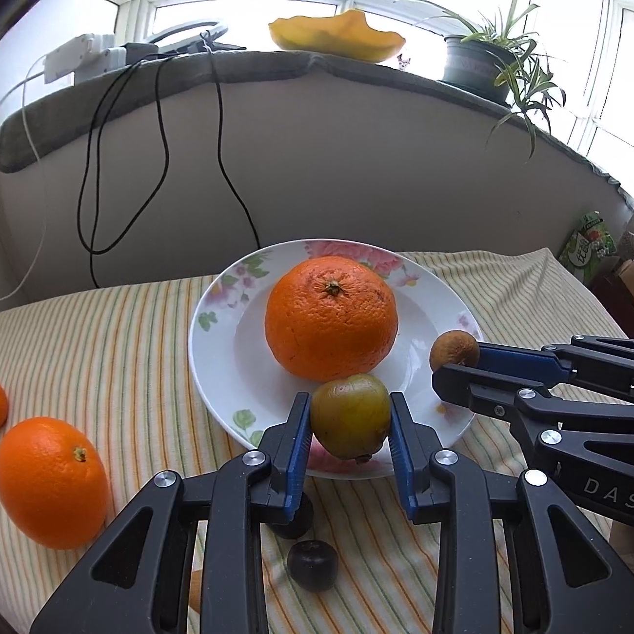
1. Hey, how wide's the green-yellow fruit at (350,414)? Reply in plain English.
That'd be about 30 millimeters.
2. How much distance lies between the dark round fruit at (312,566) and the big orange at (330,316), point to point? Reply in plain English.
Just about 113 millimeters.
3. Quick one: the green-yellow fruit at (350,414) or the flowered plate, which is farther out from the camera? Reply in plain English.
It would be the flowered plate.
4. Which is at a greater distance from the camera, the dark round fruit at (312,566) or the big orange? Reply in plain English.
The big orange is more distant.
